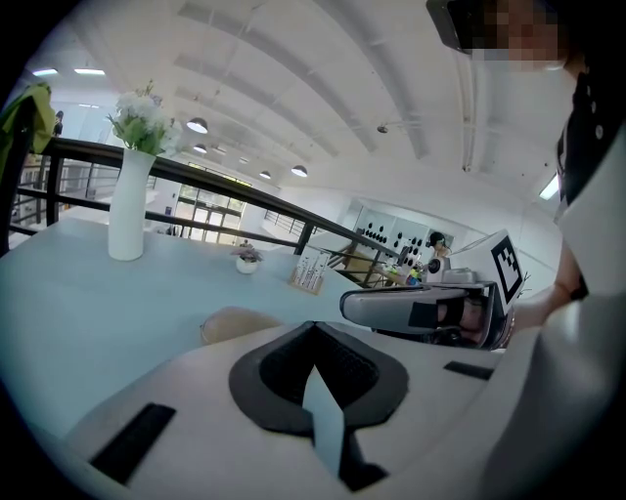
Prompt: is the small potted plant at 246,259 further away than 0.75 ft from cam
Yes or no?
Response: yes

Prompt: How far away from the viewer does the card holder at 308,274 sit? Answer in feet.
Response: 1.5 ft

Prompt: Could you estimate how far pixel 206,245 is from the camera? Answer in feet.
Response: 1.5 ft

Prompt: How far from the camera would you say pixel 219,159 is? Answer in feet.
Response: 15.2 ft

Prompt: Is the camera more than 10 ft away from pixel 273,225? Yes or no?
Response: yes

